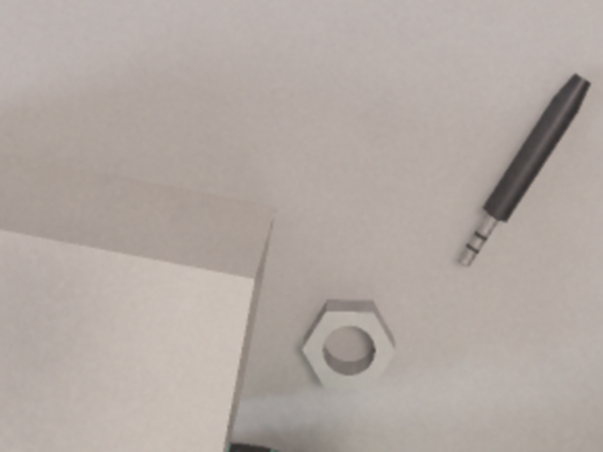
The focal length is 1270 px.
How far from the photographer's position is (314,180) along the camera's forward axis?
0.301 m

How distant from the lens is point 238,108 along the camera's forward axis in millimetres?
298

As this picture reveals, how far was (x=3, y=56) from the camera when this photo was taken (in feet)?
0.976

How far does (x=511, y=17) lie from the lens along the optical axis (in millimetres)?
290

